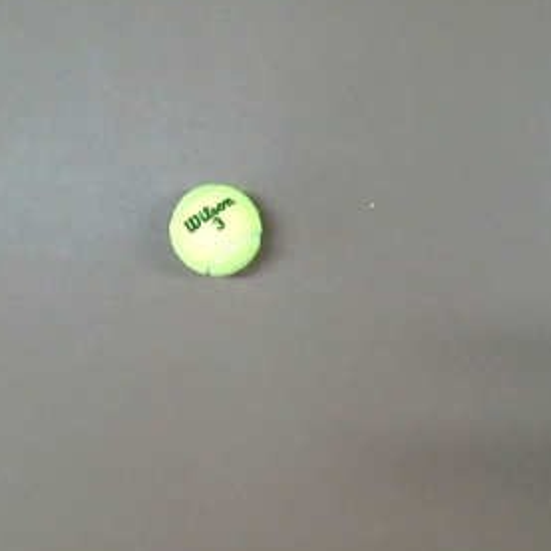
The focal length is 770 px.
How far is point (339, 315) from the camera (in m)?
0.619
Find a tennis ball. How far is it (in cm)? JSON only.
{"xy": [213, 231], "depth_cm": 55.9}
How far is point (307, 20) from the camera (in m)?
0.586
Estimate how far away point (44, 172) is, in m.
0.611
